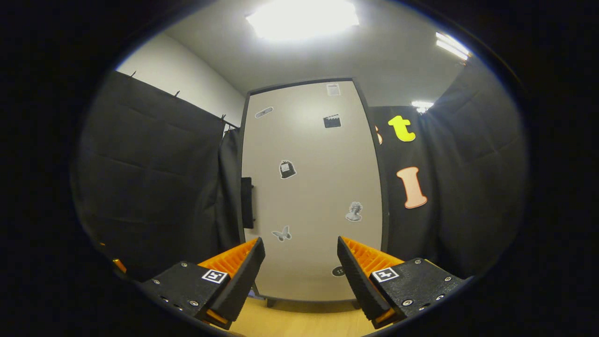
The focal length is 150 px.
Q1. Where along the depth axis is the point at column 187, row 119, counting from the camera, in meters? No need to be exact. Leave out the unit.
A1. 0.99

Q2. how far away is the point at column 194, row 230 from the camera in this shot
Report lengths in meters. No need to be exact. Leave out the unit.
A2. 0.81

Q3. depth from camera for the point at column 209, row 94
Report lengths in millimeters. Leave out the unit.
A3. 1852

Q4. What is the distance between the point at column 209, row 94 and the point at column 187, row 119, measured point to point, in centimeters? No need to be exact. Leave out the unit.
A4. 137

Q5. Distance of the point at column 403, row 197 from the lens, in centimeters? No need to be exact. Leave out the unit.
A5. 87

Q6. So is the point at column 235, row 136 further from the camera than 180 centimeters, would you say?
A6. No.

